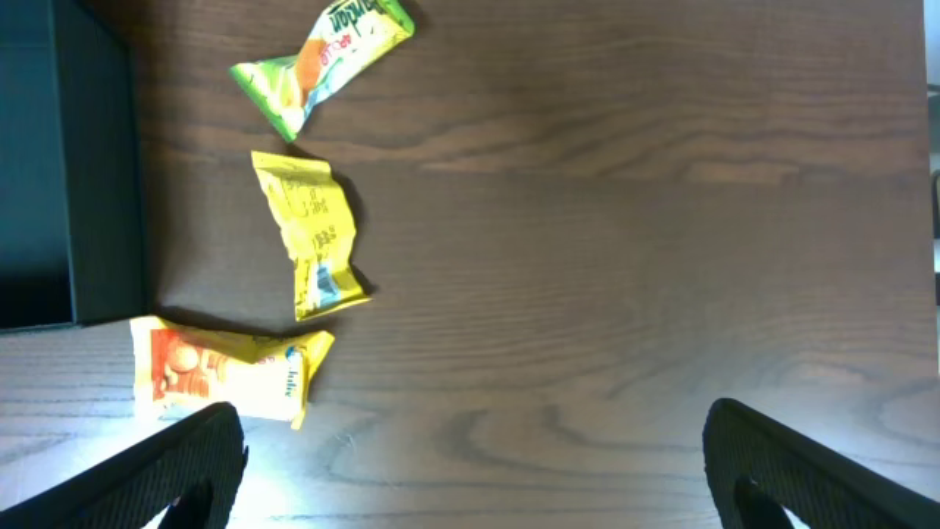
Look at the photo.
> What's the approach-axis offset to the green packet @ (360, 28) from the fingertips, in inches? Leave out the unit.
11.0
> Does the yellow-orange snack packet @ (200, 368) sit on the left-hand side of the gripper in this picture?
yes
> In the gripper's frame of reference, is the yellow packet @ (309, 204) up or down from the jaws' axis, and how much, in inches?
0.9 down
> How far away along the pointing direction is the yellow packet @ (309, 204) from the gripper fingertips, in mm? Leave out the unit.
221
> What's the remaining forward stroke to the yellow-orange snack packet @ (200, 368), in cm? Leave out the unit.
16.2
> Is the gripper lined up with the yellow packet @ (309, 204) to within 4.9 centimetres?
no
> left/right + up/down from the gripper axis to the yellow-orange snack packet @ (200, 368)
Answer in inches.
6.4 to the left; 4.2 down
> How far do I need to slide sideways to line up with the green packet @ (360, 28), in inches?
2.8 to the left
